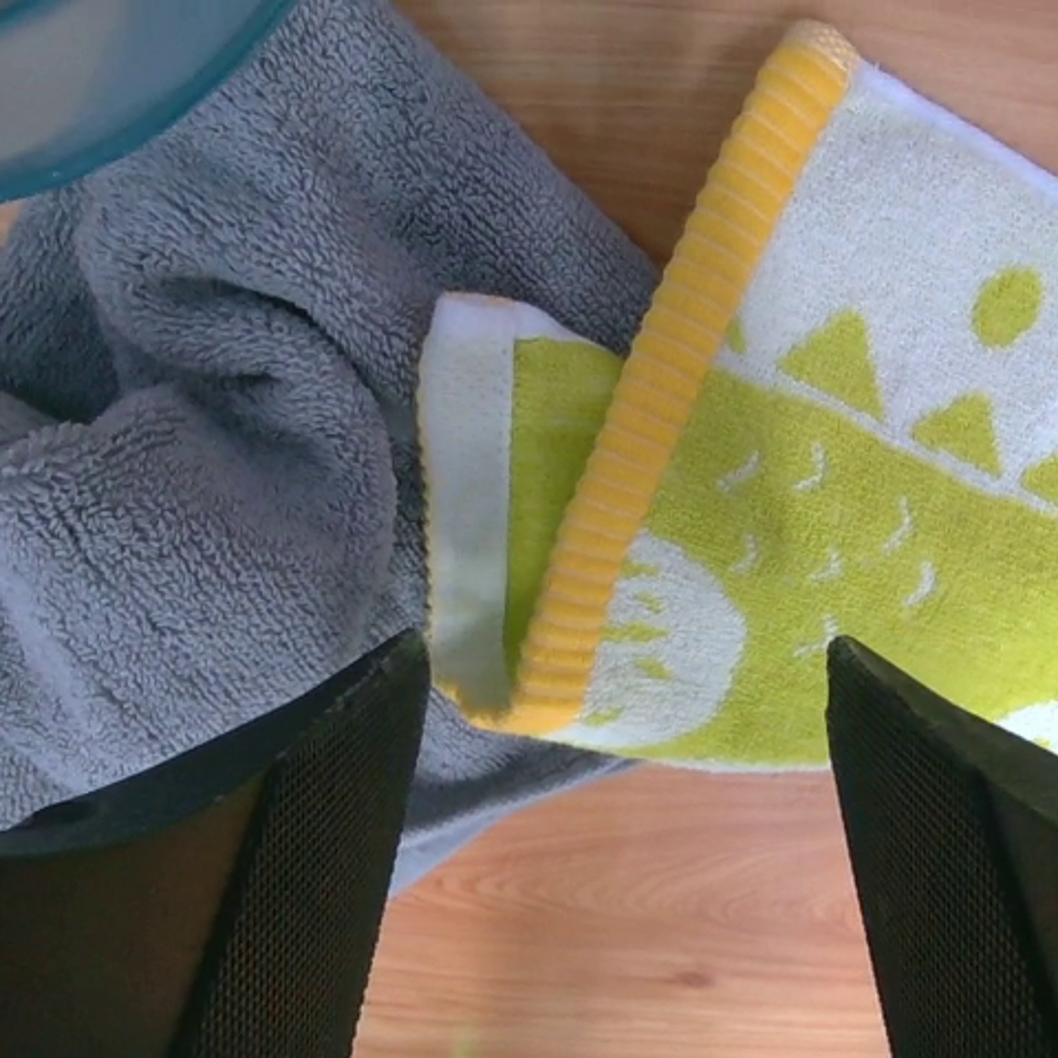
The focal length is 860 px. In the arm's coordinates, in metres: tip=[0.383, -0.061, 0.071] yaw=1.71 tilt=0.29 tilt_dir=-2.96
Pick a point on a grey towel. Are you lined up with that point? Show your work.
Grey towel: pixel (168, 483)
Where the gripper would land: (626, 623)
Offset right in the image: about -0.064 m
Offset up in the image: about 0.038 m
Image right, in the arm's axes = (cos(yaw), sin(yaw)) = (cos(1.71), sin(1.71)) = (-0.139, 0.990)
Image up, in the arm's axes = (-sin(yaw), cos(yaw)) = (-0.990, -0.139)
Move = offset right * image right + offset up * image up = -0.064 * (-0.139, 0.990) + 0.038 * (-0.990, -0.139) = (-0.029, -0.069) m
Target = tip + move = (0.383, -0.061) + (-0.029, -0.069) = (0.354, -0.130) m
Distance to move = sqrt((-0.029)^2 + (-0.069)^2) = 0.075 m
Lined up (within 0.02 m)? 0.075 >= 0.02, so no
